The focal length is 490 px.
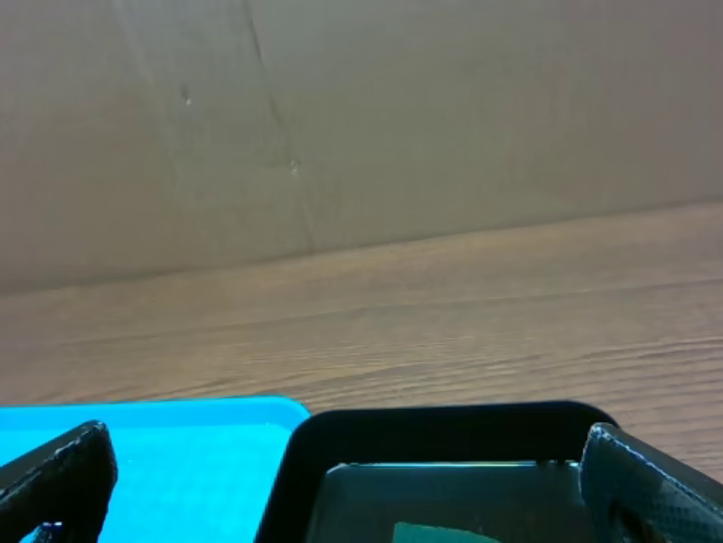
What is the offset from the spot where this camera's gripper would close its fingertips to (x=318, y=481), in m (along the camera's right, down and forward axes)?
(-0.024, 0.099, 0.216)

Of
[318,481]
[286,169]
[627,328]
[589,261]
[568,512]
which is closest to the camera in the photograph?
[568,512]

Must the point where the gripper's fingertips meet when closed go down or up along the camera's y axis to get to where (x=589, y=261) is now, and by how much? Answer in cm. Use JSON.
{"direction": "up", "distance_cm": 4.5}

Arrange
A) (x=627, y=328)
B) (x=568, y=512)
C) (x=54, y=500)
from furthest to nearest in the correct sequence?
(x=627, y=328) → (x=568, y=512) → (x=54, y=500)

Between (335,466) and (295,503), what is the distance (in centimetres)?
4.3

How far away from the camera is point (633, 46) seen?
19.69 inches

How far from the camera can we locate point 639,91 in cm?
52.0

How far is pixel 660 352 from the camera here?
0.367 meters

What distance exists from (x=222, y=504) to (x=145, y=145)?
0.463 meters

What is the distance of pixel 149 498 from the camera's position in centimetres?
32.8

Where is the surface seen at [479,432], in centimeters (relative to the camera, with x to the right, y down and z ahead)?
(7.1, 9.6, 29.5)

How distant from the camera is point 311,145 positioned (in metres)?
0.584

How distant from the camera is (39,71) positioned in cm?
57.4

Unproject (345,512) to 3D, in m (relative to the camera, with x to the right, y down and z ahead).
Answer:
(-0.010, 0.143, 0.291)

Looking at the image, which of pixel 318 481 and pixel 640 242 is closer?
pixel 318 481

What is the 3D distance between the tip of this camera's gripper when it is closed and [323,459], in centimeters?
23.8

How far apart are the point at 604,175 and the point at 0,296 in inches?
35.05

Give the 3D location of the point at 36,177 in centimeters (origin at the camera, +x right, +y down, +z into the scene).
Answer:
(-44.2, -12.8, 64.5)

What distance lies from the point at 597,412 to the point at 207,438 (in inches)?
10.73

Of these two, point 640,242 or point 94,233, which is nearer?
point 640,242

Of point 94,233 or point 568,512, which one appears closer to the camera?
point 568,512

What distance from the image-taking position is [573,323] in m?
0.417

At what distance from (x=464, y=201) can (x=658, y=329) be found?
0.884ft

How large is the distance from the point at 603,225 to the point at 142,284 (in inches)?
23.87

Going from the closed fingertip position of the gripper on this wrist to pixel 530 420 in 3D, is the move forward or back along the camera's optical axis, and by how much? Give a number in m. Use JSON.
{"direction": "forward", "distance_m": 0.192}

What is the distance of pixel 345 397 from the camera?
15.27 inches

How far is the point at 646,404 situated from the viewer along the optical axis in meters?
0.324
